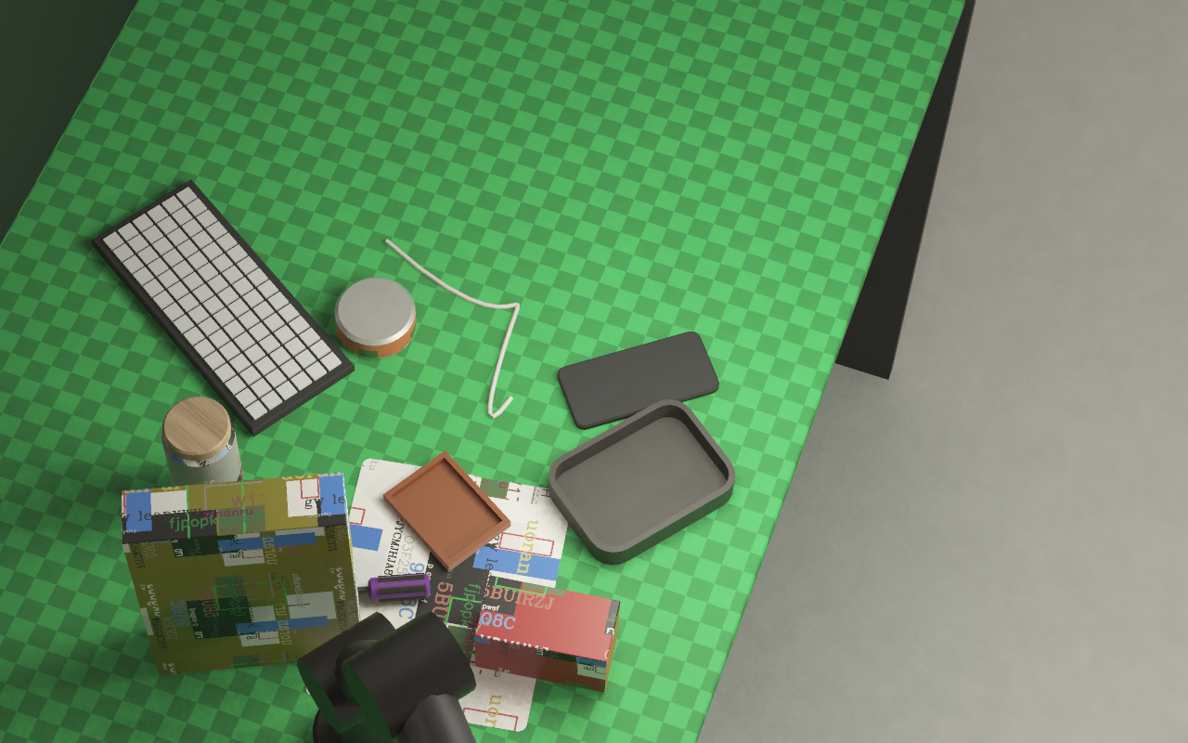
Taking depth into account, the jar at <200, 443> and the tray at <446, 510> are 0.9 ft apart.
In camera coordinates, the tray at <446, 510> has a depth of 9.1 ft.
The distance from the camera to the jar at <200, 443> is 8.6 ft.
The camera sees point <710, 730> at a depth of 11.8 ft.
In terms of distance to the camera, between point <983, 620> and point <401, 303> the larger belongs to point <983, 620>.
